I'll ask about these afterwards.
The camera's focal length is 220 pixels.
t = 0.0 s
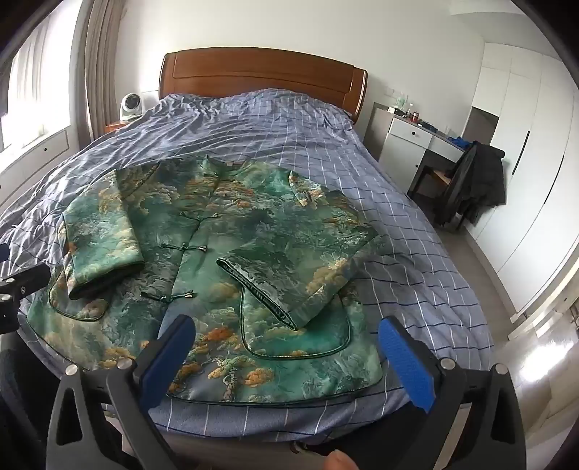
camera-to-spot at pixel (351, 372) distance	9.0 in
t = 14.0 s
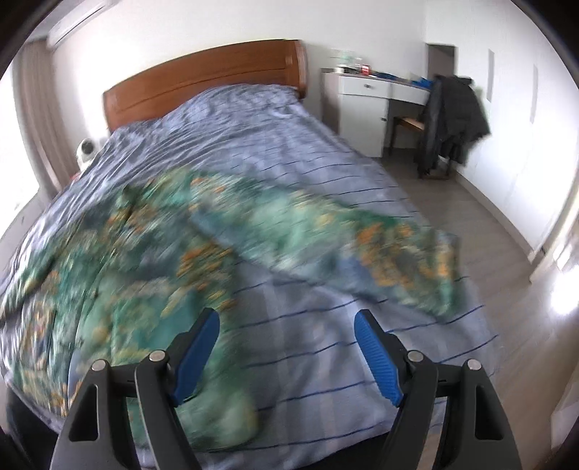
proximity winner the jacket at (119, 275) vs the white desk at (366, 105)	the jacket
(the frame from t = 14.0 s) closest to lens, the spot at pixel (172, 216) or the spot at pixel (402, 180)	the spot at pixel (172, 216)
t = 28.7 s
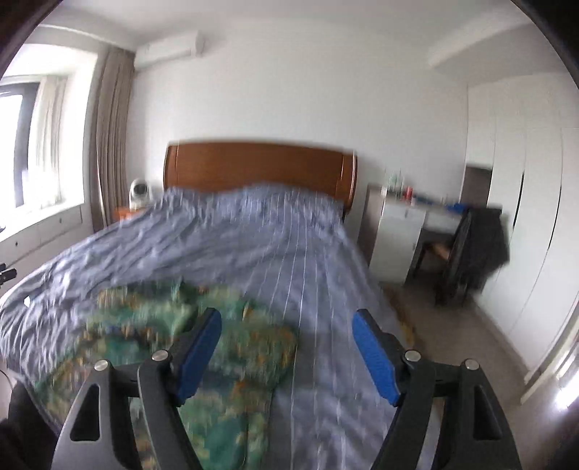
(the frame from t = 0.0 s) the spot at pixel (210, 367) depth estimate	8.4 in
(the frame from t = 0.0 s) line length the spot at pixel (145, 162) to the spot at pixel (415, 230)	34.0 in
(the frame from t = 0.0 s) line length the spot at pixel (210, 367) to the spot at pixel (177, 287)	4.7 in
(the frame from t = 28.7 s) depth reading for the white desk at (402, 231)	65.6 in
